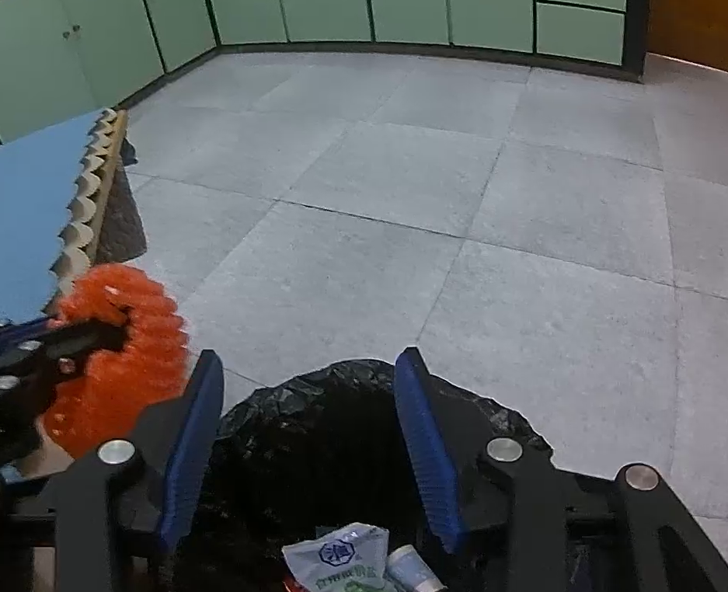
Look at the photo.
Which sits in front relative to the camera, point x=660, y=40 or point x=390, y=220? point x=390, y=220
Give the depth of point x=680, y=46 relative to the camera. I need it in centimeters. A rough figure will do. 169 centimeters
Range to point x=326, y=136? I need it in centimeters. A rough figure will do. 142 centimeters
